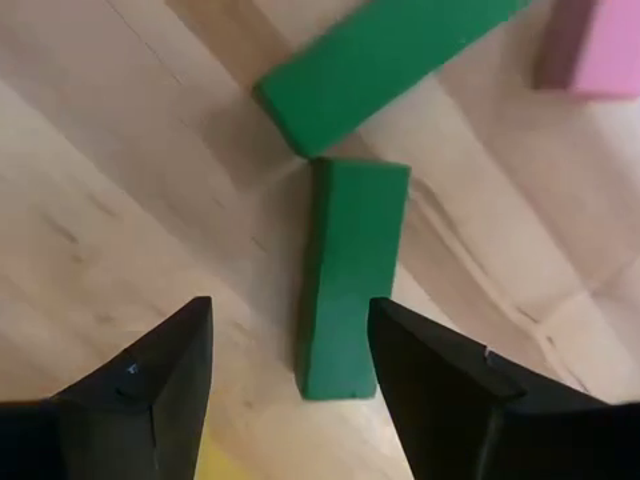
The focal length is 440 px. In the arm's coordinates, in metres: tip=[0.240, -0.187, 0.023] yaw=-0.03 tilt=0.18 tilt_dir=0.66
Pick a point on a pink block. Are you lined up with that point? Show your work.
Pink block: pixel (614, 48)
Spot straight below the gripper: (277, 268)
Error right in the picture ≈ 0.105 m
Error up in the picture ≈ 0.070 m
Picture right, in the arm's axes = (cos(yaw), sin(yaw)) = (cos(-0.03), sin(-0.03)) = (1.000, -0.030)
Picture up, in the arm's axes = (-sin(yaw), cos(yaw)) = (0.030, 1.000)
Move = error right · picture right + error up · picture up = 0.105 · (1.000, -0.030) + 0.070 · (0.030, 1.000) = (0.107, 0.067) m
New position = tip + move = (0.240, -0.187) + (0.107, 0.067) = (0.347, -0.120) m
Distance to move = √(0.107² + 0.067²) = 0.126 m
Lined up (within 0.02 m)? 0.126 ≥ 0.02, so no
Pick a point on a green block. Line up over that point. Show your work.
Green block: pixel (343, 272)
Spot straight below the gripper: (277, 268)
Error right in the picture ≈ 0.019 m
Error up in the picture ≈ 0.002 m
Picture right, in the arm's axes = (cos(yaw), sin(yaw)) = (cos(-0.03), sin(-0.03)) = (1.000, -0.030)
Picture up, in the arm's axes = (-sin(yaw), cos(yaw)) = (0.030, 1.000)
Move = error right · picture right + error up · picture up = 0.019 · (1.000, -0.030) + 0.002 · (0.030, 1.000) = (0.019, 0.001) m
New position = tip + move = (0.240, -0.187) + (0.019, 0.001) = (0.259, -0.186) m
Distance to move = √(0.019² + 0.001²) = 0.019 m
Already lined up (within 0.02 m)? 0.019 < 0.02, so yes
